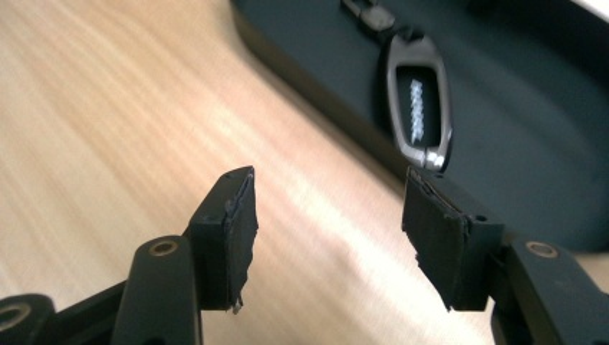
Input: distance from camera to the point at x=217, y=84? Give it in centimetres.
Output: 19.7 cm
Input: For the log: distance between the key fob at pixel x=417, y=101 and the point at x=486, y=137? Give it in centimetres.
Output: 4.8 cm
Input: distance camera the point at x=457, y=65
Give it in centimetres.
Output: 20.6 cm
Input: The point at x=55, y=246 and the point at x=486, y=137: which is further from the camera?
Output: the point at x=486, y=137
Input: What's the distance to the key fob at pixel x=417, y=101 from the camera position? Give it in centimetres.
Output: 18.1 cm
Input: Find the depth of the point at x=303, y=176. Give it in centimetres.
Output: 17.6 cm
